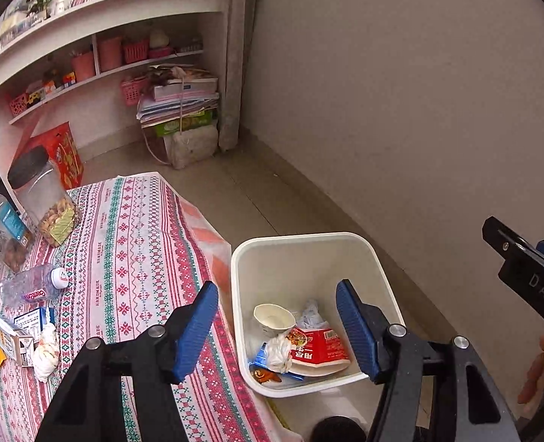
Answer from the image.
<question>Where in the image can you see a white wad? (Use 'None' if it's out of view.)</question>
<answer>(279, 351)</answer>
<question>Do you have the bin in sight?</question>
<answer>yes</answer>
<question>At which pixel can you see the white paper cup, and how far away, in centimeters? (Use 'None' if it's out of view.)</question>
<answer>(272, 317), 43.8 centimetres</answer>
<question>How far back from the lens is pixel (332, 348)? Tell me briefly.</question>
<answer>The estimated depth of pixel (332, 348) from the camera is 38.7 centimetres.</answer>
